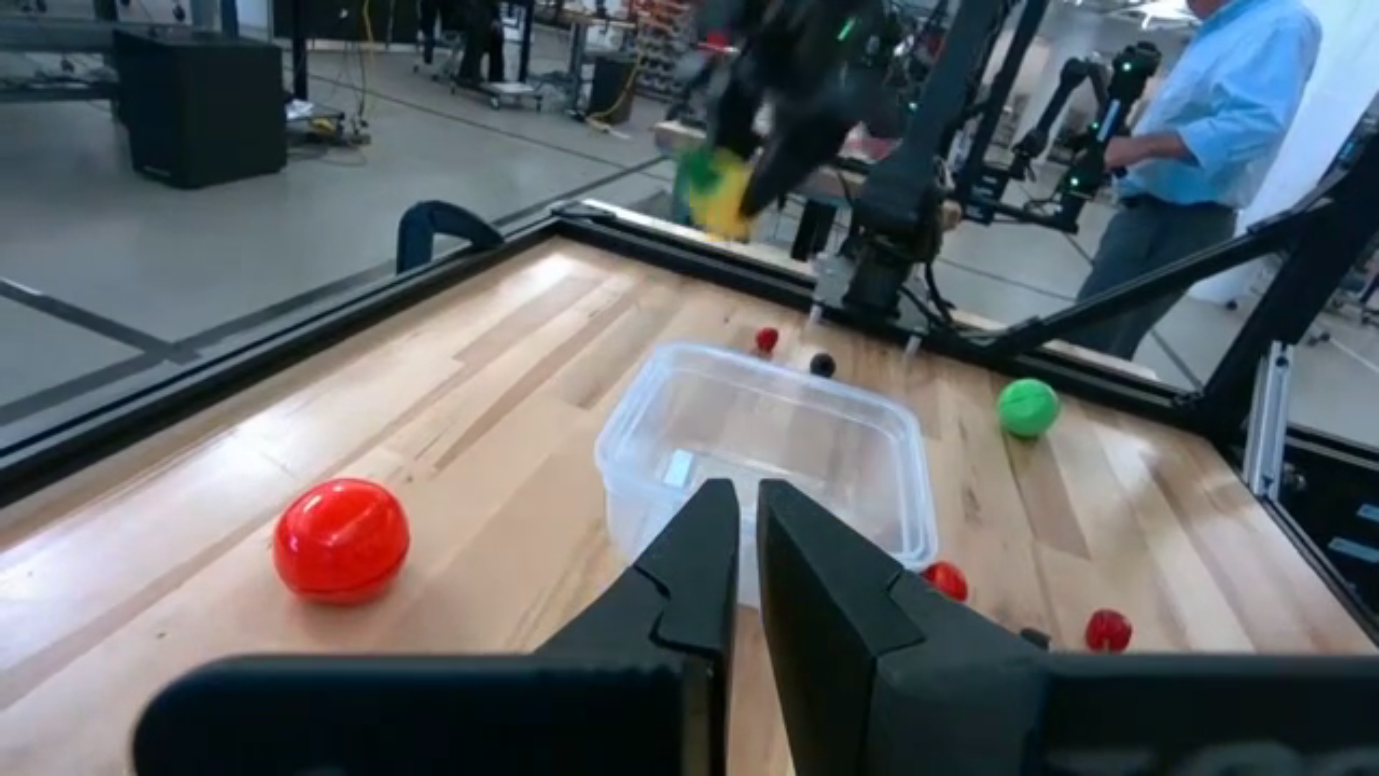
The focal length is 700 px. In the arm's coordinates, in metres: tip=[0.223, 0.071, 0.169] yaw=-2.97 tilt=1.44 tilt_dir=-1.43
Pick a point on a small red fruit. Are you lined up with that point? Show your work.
Small red fruit: at (1108, 626)
Spot straight below the gripper: below the image
Gap right in the image ≈ 0.257 m
Gap up in the image ≈ 0.188 m
Image right, in the arm's axes = (cos(yaw), sin(yaw)) = (cos(-2.97), sin(-2.97)) = (-0.985, -0.171)
Image up, in the arm's axes = (-sin(yaw), cos(yaw)) = (0.171, -0.985)
Move = gap right × image right + gap up × image up = 0.257 × (-0.985, -0.171) + 0.188 × (0.171, -0.985) = (-0.221, -0.229) m
New position = tip + move = (0.223, 0.071) + (-0.221, -0.229) = (0.002, -0.158) m
Length of the move = √((-0.221)² + (-0.229)²) = 0.318 m
Lined up (within 0.02 m)? 0.318 ≥ 0.02, so no
